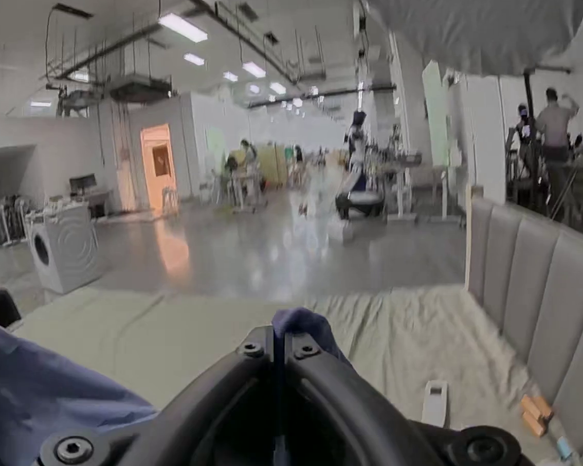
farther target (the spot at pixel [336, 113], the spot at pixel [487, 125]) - the spot at pixel [336, 113]
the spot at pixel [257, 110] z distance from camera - 7.2 metres
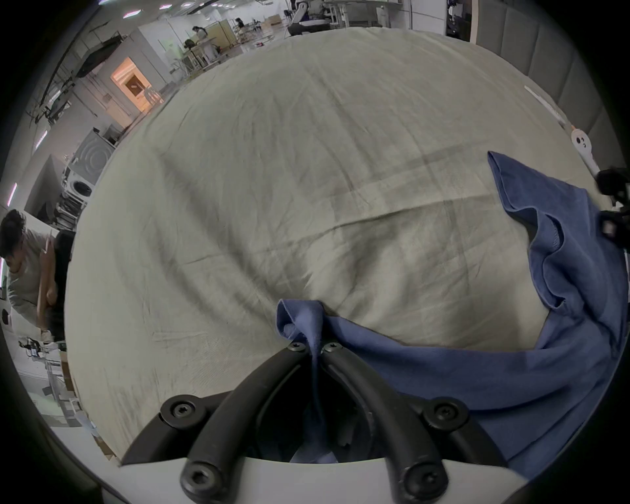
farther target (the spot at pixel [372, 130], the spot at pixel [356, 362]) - the spot at pixel [372, 130]
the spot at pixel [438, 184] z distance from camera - 0.1 metres
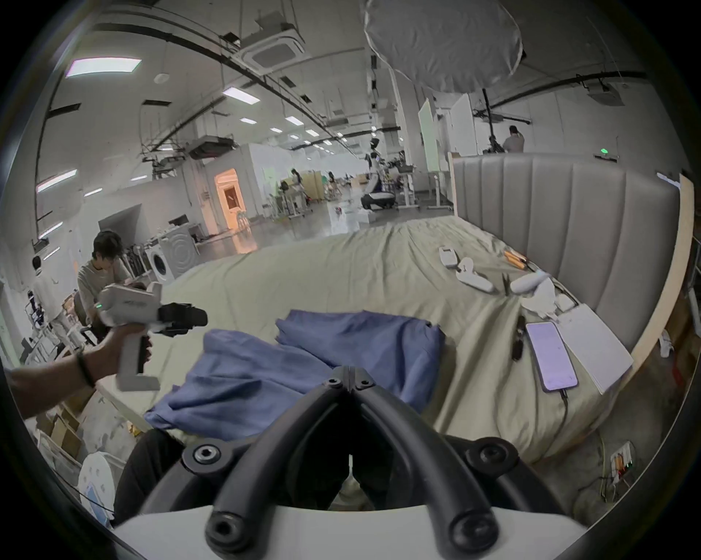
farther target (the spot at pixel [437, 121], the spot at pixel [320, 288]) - the spot at pixel [437, 121]
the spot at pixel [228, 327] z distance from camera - 0.5 metres
